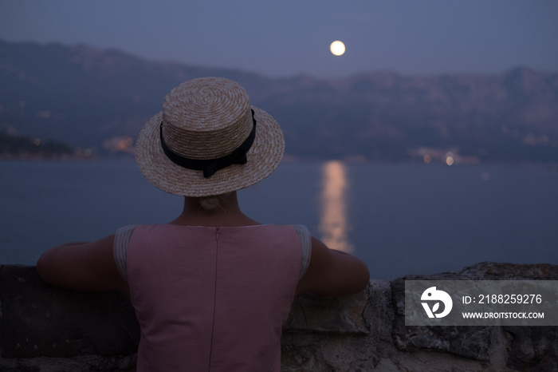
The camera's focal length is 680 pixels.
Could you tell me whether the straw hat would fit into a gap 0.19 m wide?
no
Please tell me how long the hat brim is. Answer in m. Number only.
0.29
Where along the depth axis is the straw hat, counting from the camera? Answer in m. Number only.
1.34
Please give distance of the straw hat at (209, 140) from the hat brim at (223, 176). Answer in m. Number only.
0.08
